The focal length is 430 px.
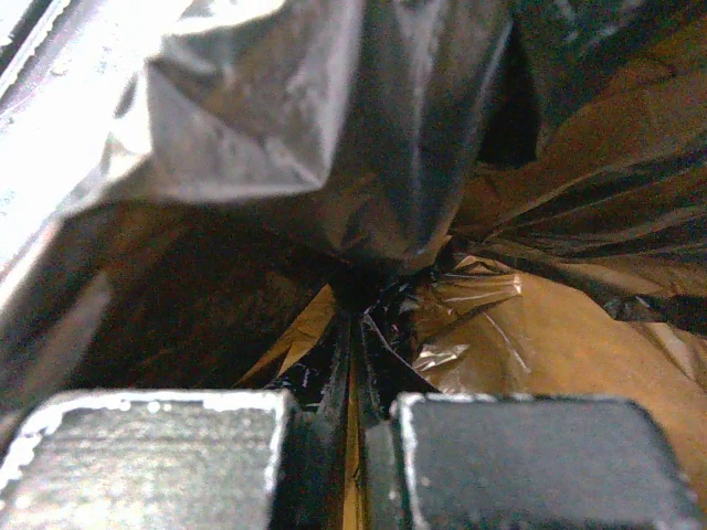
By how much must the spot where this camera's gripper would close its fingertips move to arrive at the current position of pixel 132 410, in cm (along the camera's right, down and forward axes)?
(-1.6, -0.8, -11.5)

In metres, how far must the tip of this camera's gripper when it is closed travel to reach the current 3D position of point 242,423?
0.114

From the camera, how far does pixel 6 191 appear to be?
27.3 centimetres

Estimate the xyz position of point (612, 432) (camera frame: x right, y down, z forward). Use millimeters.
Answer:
(19, 12, 32)

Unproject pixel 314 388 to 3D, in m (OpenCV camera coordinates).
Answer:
(-0.009, 0.023, 0.086)

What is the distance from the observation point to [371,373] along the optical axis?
92 mm

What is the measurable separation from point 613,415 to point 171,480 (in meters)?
0.033

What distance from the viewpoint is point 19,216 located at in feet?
0.899

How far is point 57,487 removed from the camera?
30 mm

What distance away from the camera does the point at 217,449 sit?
0.033 m

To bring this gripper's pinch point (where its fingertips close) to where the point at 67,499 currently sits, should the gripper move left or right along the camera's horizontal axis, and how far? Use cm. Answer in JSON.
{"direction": "left", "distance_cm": 1.8}

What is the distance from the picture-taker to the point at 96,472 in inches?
1.21

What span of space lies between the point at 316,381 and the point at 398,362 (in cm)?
2.0

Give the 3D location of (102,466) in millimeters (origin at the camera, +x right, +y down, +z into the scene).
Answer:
(-18, 14, 31)

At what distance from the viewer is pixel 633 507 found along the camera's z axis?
0.029 meters

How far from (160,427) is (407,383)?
0.060 meters

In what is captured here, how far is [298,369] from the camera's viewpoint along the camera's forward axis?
3.69 inches

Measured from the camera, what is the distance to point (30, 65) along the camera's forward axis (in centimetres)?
27.1
